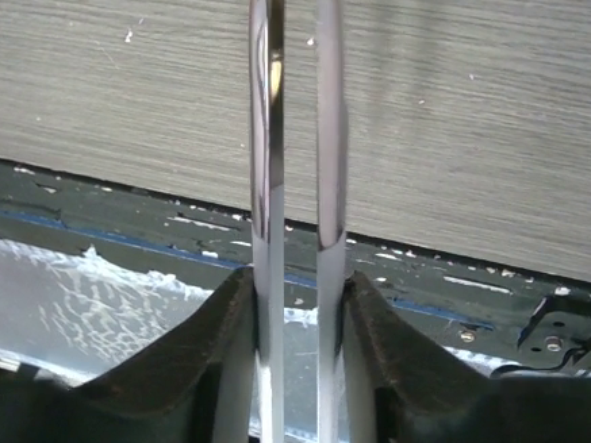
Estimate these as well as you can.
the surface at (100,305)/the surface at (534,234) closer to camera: the surface at (534,234)
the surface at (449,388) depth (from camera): 7.4 centimeters
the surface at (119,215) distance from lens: 37.8 centimeters
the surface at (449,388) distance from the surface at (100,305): 49.9 centimeters
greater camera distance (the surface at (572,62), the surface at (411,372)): the surface at (572,62)
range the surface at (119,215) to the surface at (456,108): 23.5 centimeters
